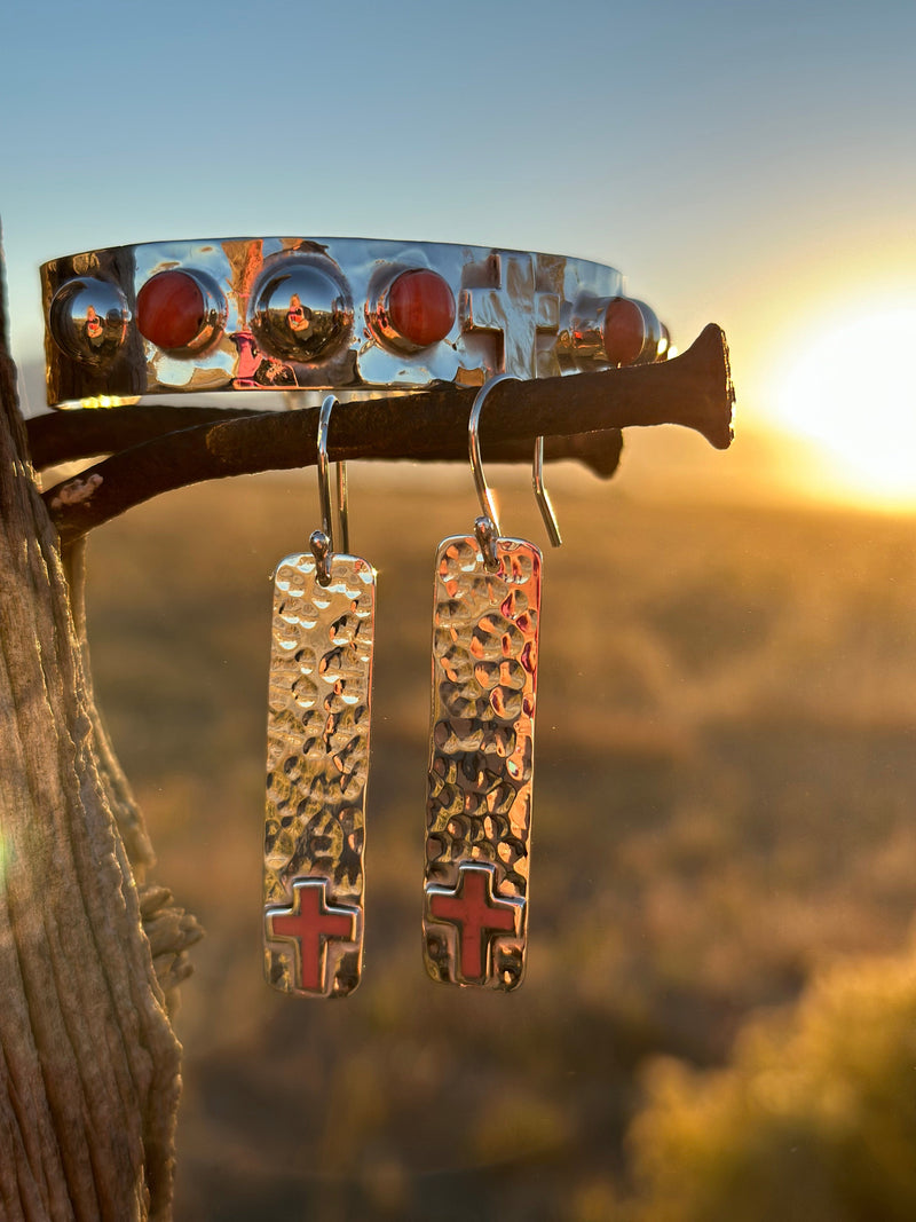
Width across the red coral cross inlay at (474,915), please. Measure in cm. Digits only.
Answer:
0.9
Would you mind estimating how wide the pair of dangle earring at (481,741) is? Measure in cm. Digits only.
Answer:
1.0
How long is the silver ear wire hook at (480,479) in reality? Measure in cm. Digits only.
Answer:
1.9
